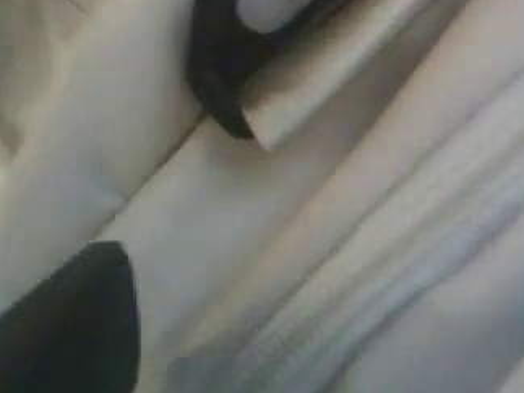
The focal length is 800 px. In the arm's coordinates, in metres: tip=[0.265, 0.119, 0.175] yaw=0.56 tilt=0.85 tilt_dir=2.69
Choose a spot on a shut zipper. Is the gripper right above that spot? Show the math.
Shut zipper: at (492, 172)
Where the gripper would land: (370, 313)
Error right in the image ≈ 0.019 m
Error up in the image ≈ 0.020 m
Image right, in the arm's axes = (cos(yaw), sin(yaw)) = (cos(0.56), sin(0.56)) = (0.847, 0.531)
Image up, in the arm's axes = (-sin(yaw), cos(yaw)) = (-0.531, 0.847)
Move = error right * image right + error up * image up = 0.019 * (0.847, 0.531) + 0.020 * (-0.531, 0.847) = (0.005, 0.027) m
New position = tip + move = (0.265, 0.119) + (0.005, 0.027) = (0.270, 0.146) m
Distance to move = sqrt(0.005^2 + 0.027^2) = 0.027 m
Lined up (within 0.02 m)? 0.027 >= 0.02, so no
